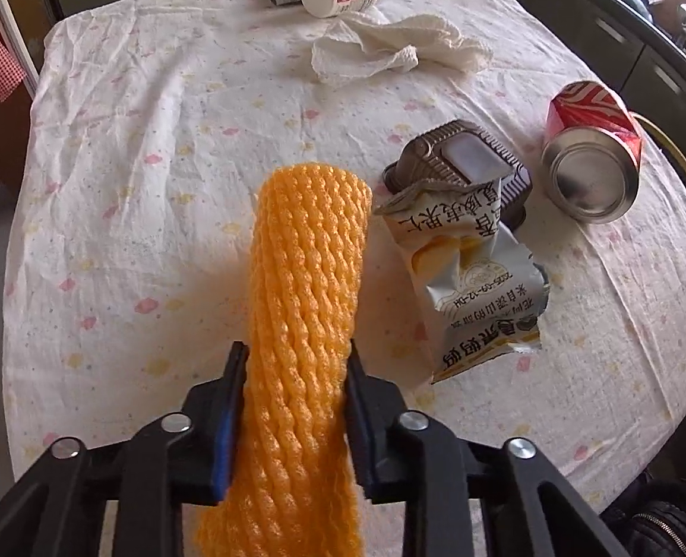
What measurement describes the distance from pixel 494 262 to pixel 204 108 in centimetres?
19.1

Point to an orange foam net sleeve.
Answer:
(306, 314)

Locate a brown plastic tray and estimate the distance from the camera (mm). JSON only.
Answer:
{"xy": [461, 165], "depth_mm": 165}

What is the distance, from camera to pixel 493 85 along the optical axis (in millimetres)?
261

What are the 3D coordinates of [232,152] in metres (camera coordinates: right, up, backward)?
(-0.060, 0.070, -0.188)

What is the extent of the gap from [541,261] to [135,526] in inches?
8.09

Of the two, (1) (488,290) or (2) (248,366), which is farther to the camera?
(1) (488,290)

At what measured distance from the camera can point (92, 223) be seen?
0.508 feet

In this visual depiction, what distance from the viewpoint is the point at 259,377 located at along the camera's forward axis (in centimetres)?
9.1

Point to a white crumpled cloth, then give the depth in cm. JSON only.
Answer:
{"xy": [395, 47], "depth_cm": 23.7}

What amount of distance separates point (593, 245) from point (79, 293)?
29.1 cm

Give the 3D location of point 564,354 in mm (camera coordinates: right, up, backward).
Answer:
(114, -39, -159)

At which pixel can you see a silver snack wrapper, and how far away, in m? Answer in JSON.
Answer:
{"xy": [467, 278], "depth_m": 0.129}

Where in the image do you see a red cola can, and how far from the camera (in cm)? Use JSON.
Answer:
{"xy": [591, 148], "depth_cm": 15.9}

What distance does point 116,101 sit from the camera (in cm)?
20.0

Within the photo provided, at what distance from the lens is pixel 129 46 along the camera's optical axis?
236 millimetres

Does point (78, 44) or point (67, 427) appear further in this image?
point (78, 44)

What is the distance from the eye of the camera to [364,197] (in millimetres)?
131

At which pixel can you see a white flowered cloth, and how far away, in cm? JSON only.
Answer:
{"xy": [149, 124], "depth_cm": 19.0}

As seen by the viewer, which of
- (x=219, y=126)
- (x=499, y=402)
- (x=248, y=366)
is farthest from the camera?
(x=219, y=126)

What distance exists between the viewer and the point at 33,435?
105 mm

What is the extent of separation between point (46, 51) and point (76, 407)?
1.134 ft

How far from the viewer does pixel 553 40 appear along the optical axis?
1.195 ft
